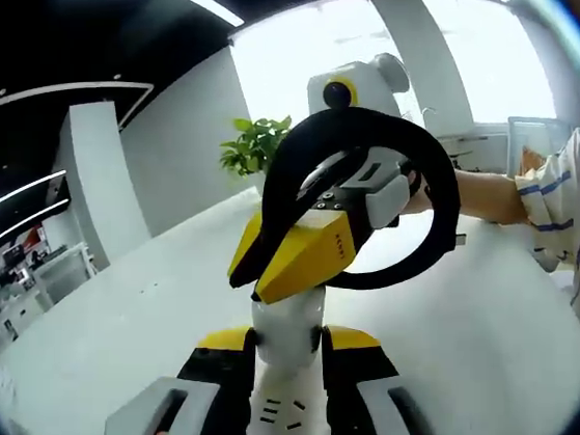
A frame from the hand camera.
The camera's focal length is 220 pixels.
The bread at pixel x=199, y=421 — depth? Can't see any bread.
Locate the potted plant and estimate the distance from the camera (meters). x=252, y=150, 0.794 m
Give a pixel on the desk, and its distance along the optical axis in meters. x=128, y=318, 0.269 m
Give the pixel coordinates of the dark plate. Not in view.
